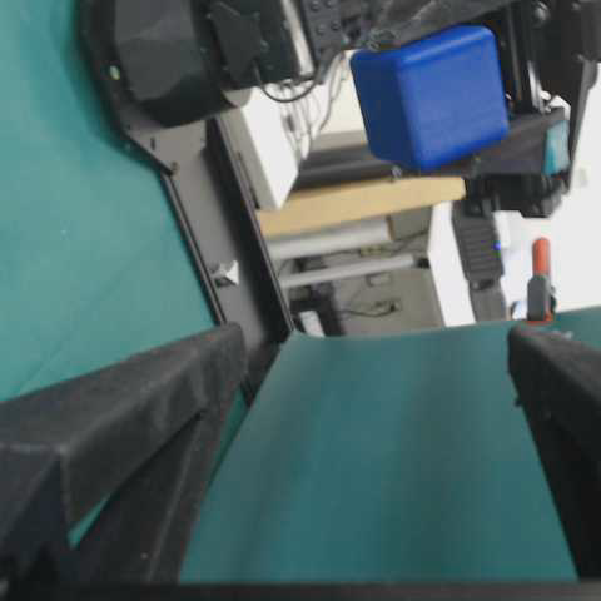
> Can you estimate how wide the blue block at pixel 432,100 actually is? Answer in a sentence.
To fit around the blue block at pixel 432,100, the fingers should spread 5.0 cm.
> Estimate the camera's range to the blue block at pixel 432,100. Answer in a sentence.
The distance from the camera to the blue block at pixel 432,100 is 26.7 cm.
